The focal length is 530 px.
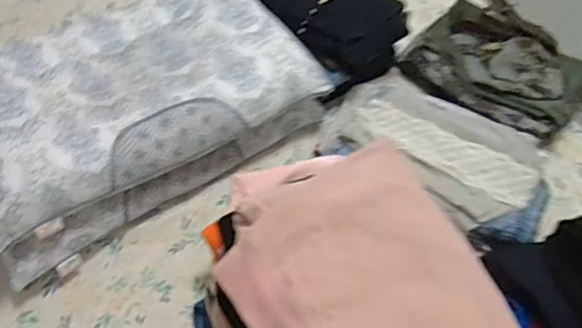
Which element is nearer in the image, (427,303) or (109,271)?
(427,303)

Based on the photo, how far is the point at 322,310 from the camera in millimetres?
611

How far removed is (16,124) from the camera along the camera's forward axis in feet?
2.598

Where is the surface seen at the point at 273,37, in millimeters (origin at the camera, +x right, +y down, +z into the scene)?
(-35, -239, 992)

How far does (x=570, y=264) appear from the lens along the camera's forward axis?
823 mm

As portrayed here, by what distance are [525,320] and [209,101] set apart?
2.004 feet

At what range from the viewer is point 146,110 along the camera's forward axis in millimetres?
898

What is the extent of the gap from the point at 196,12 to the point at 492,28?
2.265ft

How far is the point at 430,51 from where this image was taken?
1.217m

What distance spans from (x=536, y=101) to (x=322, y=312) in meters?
0.762

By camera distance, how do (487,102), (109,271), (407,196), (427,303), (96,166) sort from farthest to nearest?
(487,102) > (109,271) > (96,166) > (407,196) > (427,303)

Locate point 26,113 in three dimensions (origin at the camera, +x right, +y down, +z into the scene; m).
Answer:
(-0.430, -0.083, 0.813)

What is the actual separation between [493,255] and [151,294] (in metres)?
0.584

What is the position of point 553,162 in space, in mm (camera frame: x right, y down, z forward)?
(538, -4, 1162)

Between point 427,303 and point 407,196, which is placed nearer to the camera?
point 427,303

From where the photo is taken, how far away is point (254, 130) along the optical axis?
1.002 metres

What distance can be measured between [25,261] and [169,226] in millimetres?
251

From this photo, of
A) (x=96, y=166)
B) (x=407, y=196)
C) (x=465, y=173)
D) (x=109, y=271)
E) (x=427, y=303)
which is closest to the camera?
(x=427, y=303)

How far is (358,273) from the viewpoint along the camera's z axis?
2.052ft

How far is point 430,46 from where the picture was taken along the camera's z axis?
1220 mm

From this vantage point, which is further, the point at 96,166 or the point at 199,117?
the point at 199,117

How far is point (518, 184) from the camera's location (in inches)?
37.98

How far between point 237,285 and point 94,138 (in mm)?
379
